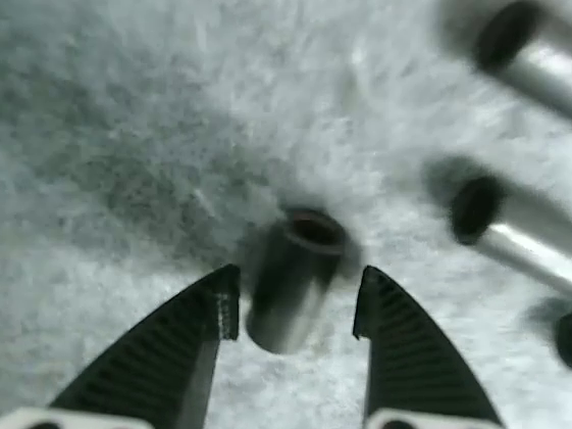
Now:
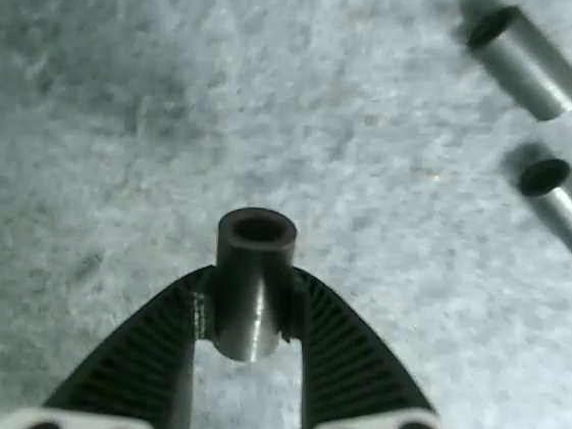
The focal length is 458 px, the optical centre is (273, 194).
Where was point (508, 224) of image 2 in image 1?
[531, 362]
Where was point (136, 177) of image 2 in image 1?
hidden
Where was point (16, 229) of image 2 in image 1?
out of view
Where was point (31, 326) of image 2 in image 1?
out of view
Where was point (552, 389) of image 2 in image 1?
out of view
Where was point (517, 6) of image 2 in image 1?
[487, 164]
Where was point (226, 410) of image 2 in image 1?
out of view
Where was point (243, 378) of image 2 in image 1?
out of view
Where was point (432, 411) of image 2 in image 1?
on the gripper
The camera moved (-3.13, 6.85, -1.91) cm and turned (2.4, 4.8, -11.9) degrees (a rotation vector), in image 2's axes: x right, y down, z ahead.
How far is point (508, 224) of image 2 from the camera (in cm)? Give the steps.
Match in image 1: (531, 362)
Lens distortion: small
With the camera's turn undone = (531, 362) rotated by (-2.4, -4.8, 11.9) degrees = (446, 422)
Shift in y = 422 - 224 = 198 px
Pixels from centre = 422 - 194 = 228 px
Depth = (focal length * move down - pixels from centre * move ahead) / shift = (458 * 6.85 - 228 * (-1.91)) / 198 = (3137.3 - (-435.48)) / 198 = 3572.78 / 198 = 18.0 cm
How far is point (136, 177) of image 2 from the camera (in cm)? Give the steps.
Match in image 1: hidden, so can't triangulate
Depth ~ 17.6 cm
